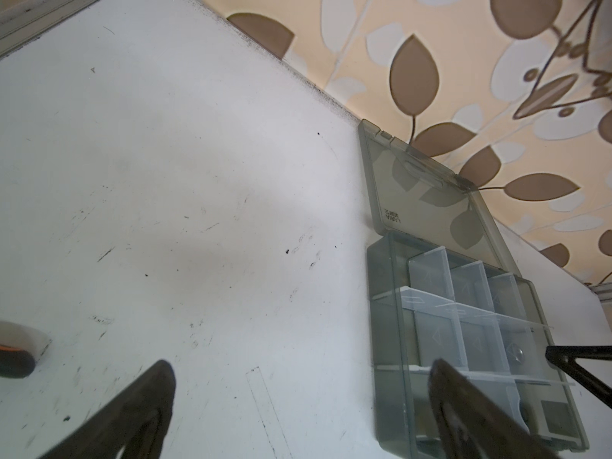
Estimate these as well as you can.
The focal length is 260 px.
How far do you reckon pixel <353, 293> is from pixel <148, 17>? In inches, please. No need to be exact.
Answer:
15 inches
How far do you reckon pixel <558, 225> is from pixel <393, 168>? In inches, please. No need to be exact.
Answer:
17 inches
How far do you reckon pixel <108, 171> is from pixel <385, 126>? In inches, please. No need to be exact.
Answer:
16 inches
